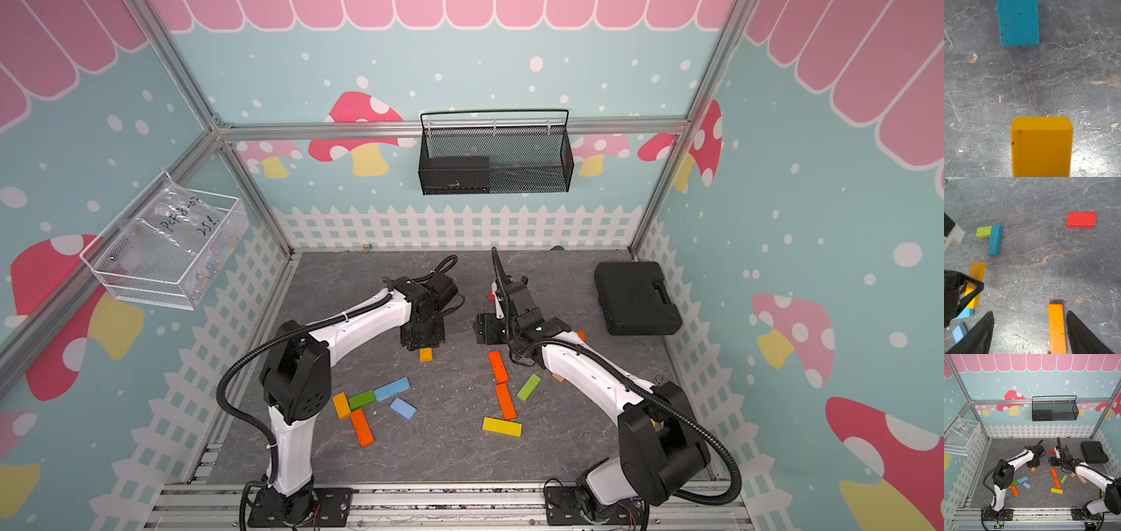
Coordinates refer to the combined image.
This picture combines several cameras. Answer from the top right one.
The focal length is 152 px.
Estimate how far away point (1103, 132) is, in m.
0.146
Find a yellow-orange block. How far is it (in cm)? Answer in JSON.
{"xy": [1041, 155], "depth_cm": 7.0}
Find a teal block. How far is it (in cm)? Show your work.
Pixel: (1018, 12)
Edge pixels: (997, 12), (1038, 10)
Size in the image = √((1038 - 997)² + (12 - 10)²) = 41 px
Physical size ≈ 3.0 cm
Distance = focal length × physical size / size in the image = 152 × 3.0 / 41 = 11.1 cm
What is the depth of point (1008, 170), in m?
0.162
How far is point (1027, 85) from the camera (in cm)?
13.6
